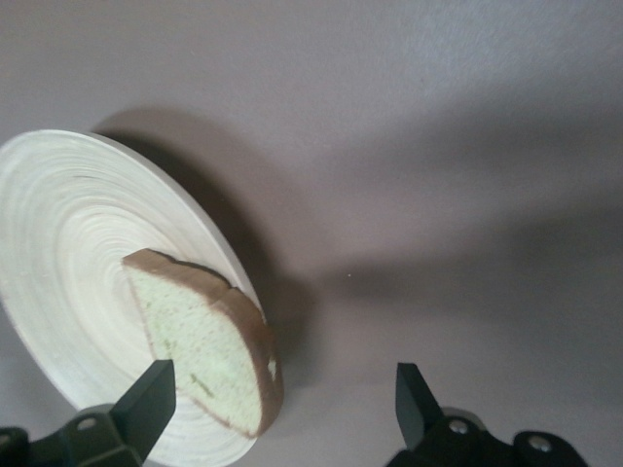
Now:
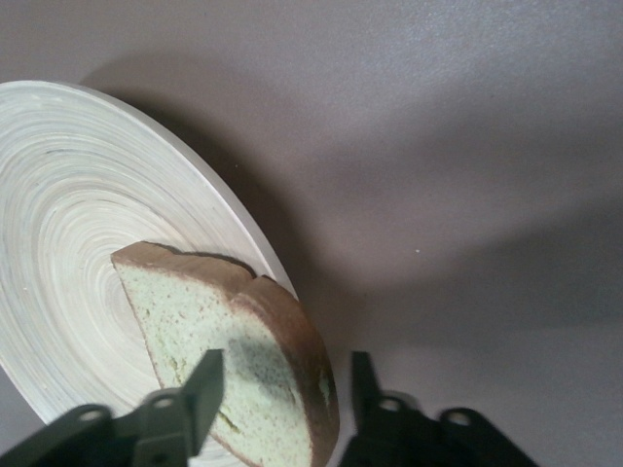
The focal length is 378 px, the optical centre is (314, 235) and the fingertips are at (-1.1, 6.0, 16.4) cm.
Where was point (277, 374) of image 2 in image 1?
[240, 358]
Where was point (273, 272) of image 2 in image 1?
[242, 286]
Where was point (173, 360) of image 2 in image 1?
[166, 342]
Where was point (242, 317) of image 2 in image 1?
[219, 317]
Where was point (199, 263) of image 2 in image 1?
[190, 274]
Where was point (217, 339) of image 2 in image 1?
[200, 329]
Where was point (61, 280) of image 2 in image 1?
[76, 271]
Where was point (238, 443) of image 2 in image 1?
[212, 405]
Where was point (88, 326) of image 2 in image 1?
[95, 309]
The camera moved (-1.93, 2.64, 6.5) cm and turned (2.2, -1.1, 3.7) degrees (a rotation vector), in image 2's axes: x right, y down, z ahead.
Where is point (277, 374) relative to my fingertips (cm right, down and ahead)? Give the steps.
Match in image 1: (240, 358)
Lens distortion: small
With the camera's turn undone = (240, 358) rotated by (-2.2, 1.1, -3.7) degrees = (255, 378)
Parallax in x = 255 − 277 = -22 px
Pixels from centre = 255 − 314 = -59 px
Depth = (focal length × move right − pixels from centre × move ahead) / parallax = (378 × (-1.93) − (-59) × 6.5) / (-22) = (-729.54 − (-383.5)) / (-22) = -346.04 / (-22) = 15.7 cm
Right of the camera = (x − centre x) × depth / focal length = (277 − 314) × 15.7 / 378 = -1.5 cm
Down from the camera = (y − centre y) × depth / focal length = (374 − 235) × 15.7 / 378 = 5.8 cm
From the fingertips = (right, down, depth) − fingertips = (-1.5, 5.8, 15.7) − (-1.1, 6.0, 16.4) = (-0.4, -0.2, -0.7) cm
If I closed now, would that point be between the fingertips? yes
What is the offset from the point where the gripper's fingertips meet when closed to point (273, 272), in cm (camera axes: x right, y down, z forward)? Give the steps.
Match in image 1: (242, 286)
Lens distortion: small
With the camera's turn undone = (242, 286) rotated by (-2.2, 1.1, -3.7) degrees = (253, 305)
Parallax in y = 305 − 272 = 33 px
Pixels from centre = 305 − 235 = 70 px
Depth = (focal length × move down − pixels from centre × move ahead) / parallax = (378 × 2.64 − 70 × 6.5) / 33 = (997.92 − 455) / 33 = 542.92 / 33 = 16.5 cm
Right of the camera = (x − centre x) × depth / focal length = (273 − 314) × 16.5 / 378 = -1.8 cm
Down from the camera = (y − centre y) × depth / focal length = (272 − 235) × 16.5 / 378 = 1.6 cm
From the fingertips = (right, down, depth) − fingertips = (-1.8, 1.6, 16.5) − (-1.1, 6.0, 16.4) = (-0.7, -4.4, 0.1) cm
If I closed now, would that point be between the fingertips? no
